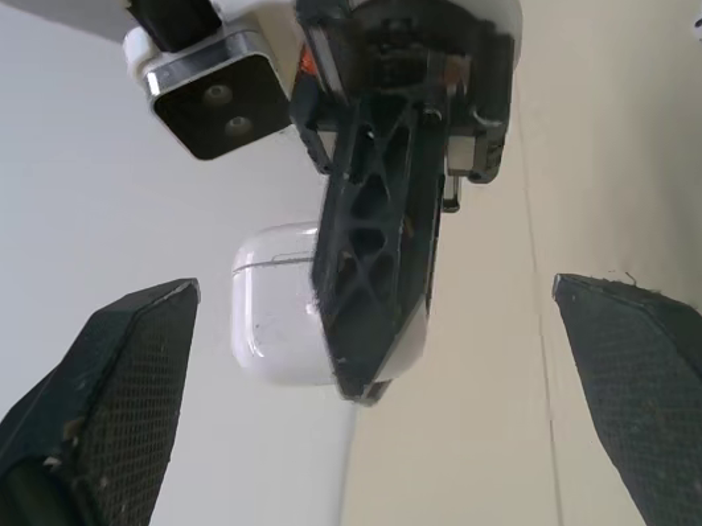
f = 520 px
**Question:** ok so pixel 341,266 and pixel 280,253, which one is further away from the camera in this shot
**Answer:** Pixel 280,253

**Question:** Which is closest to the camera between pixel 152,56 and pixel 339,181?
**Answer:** Pixel 339,181

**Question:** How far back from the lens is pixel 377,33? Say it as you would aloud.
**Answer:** Twelve centimetres

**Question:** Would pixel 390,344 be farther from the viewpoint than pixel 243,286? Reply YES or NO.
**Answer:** NO

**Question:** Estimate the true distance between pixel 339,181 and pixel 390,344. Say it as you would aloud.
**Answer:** Four centimetres

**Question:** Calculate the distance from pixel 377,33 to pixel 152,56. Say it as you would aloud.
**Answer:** Seven centimetres

